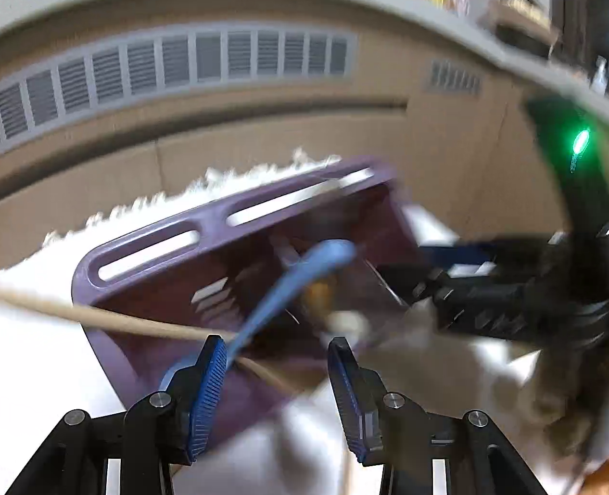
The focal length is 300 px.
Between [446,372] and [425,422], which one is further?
[446,372]

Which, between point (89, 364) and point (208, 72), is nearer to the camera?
point (89, 364)

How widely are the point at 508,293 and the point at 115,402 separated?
244 mm

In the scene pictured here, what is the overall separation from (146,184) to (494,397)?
1.383 feet

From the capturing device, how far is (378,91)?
42.8cm

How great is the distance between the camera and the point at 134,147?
0.922 feet

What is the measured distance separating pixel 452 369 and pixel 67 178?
1.400 feet

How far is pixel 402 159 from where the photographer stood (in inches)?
22.22

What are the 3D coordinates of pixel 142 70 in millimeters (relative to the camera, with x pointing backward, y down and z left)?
(-231, -186, 160)

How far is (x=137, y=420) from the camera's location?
5.7 cm

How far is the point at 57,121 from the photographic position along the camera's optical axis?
202mm

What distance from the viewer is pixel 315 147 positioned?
1.404 ft

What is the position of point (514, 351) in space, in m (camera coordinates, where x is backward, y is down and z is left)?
(-0.225, 0.097, -0.211)

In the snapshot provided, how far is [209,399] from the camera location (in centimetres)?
8.3

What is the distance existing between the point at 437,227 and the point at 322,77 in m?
0.26

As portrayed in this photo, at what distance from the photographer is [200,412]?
7.2cm

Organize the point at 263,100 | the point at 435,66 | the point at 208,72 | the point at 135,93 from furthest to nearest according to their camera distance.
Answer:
1. the point at 435,66
2. the point at 263,100
3. the point at 208,72
4. the point at 135,93

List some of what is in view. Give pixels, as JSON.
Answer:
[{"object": "purple holder", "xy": [158, 296]}]
